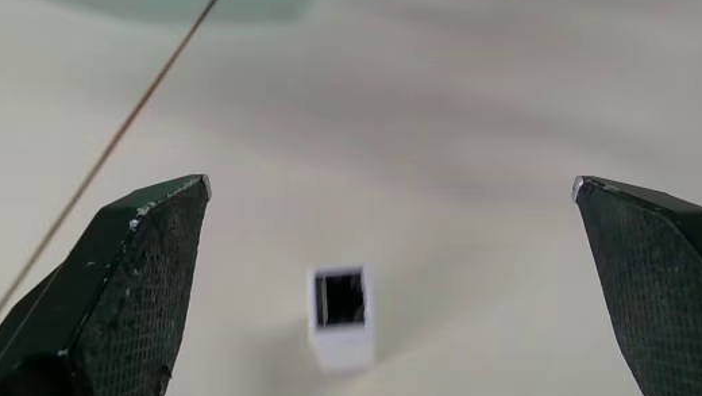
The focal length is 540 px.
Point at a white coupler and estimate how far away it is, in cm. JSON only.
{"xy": [342, 318], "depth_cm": 14.2}
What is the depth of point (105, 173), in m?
0.200
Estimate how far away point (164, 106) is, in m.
0.219
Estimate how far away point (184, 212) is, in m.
0.090
